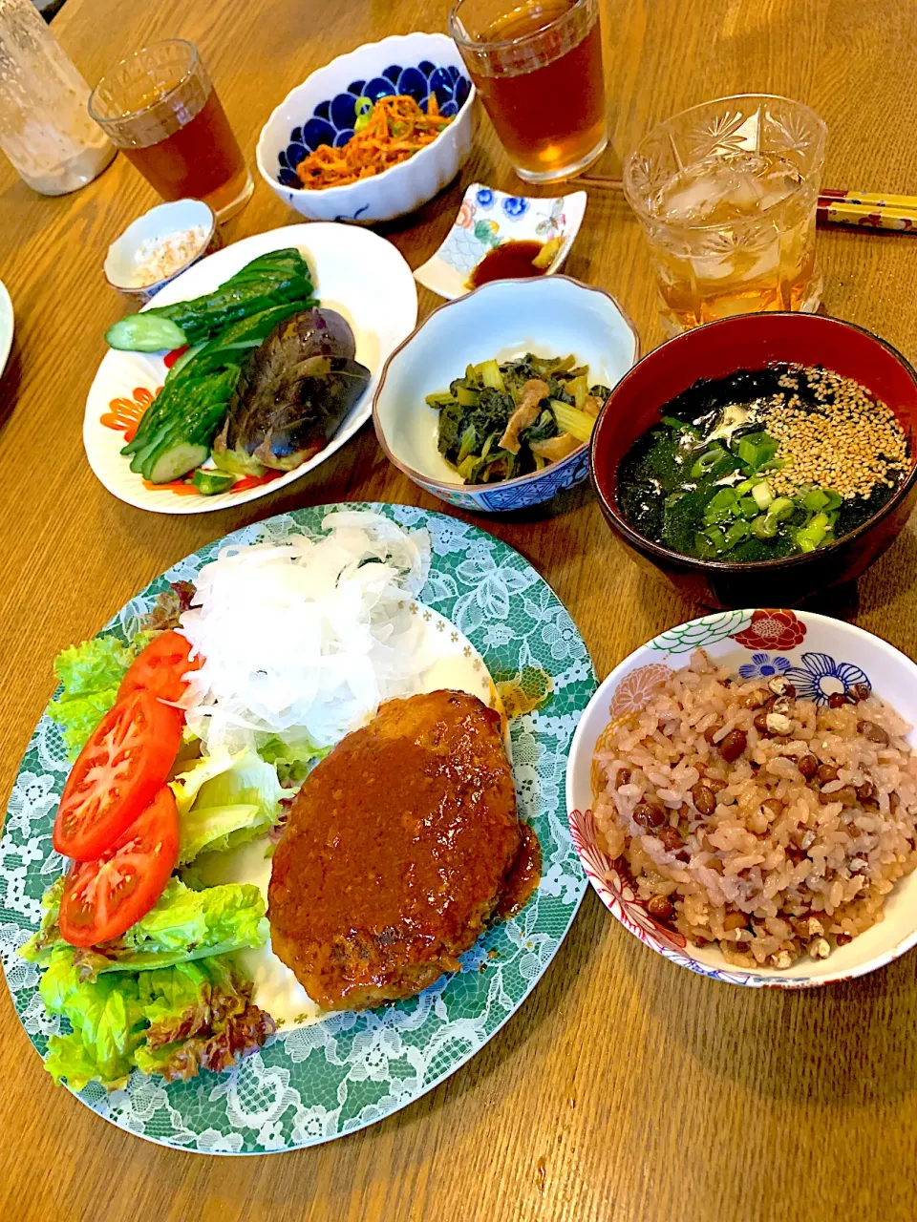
Set the gripper width for the blue and white bowl at x=501, y=340: how wide is it?
Options: 11.9 centimeters | 33.7 centimeters | 56.6 centimeters | 20.0 centimeters
Answer:
11.9 centimeters
Exceeds 20 centimeters in width: the shredded daikon radish at x=306, y=633?
Options: Yes | No
Answer:
No
how big is the hamburg steak at x=395, y=851 lengthwise
Options: 12.0 centimeters | 23.6 centimeters | 6.1 centimeters
Answer:
12.0 centimeters
From this photo, how wide is the hamburg steak at x=395, y=851?
Options: 7.9 centimeters | 12.4 centimeters | 19.4 centimeters
Answer:
7.9 centimeters
20 centimeters of clearance, enough for the clear drinking glass at x=732, y=206?
Options: Yes | No
Answer:
Yes
how long the shredded daikon radish at x=306, y=633 in real life
Options: 12.3 centimeters | 8.3 centimeters | 5.7 centimeters
Answer:
12.3 centimeters
